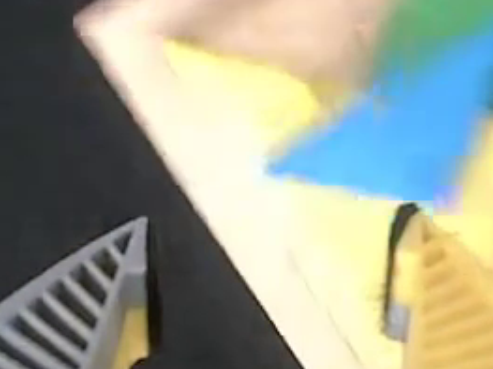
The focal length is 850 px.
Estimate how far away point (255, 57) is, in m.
0.155
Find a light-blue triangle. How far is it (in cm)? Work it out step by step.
Pixel: (400, 143)
Opposite edges: (378, 82), (454, 182)
Apparent span = √((454 − 378)² + (182 − 82)²) = 126 px
Actual span ≈ 2.1 cm
Depth = focal length × actual span / apparent span = 850 × 2.1 / 126 = 14.2 cm
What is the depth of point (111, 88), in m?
0.160
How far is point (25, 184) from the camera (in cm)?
16.6
